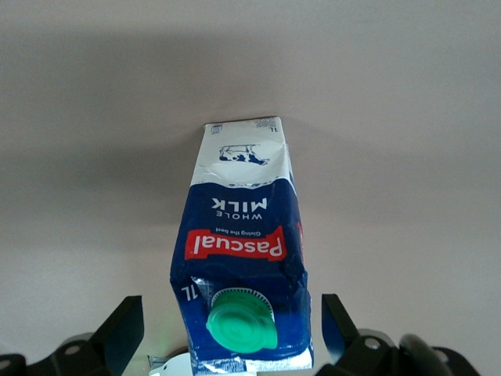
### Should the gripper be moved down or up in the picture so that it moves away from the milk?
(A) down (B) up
A

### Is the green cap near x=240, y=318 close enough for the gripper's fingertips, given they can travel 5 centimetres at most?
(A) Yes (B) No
A

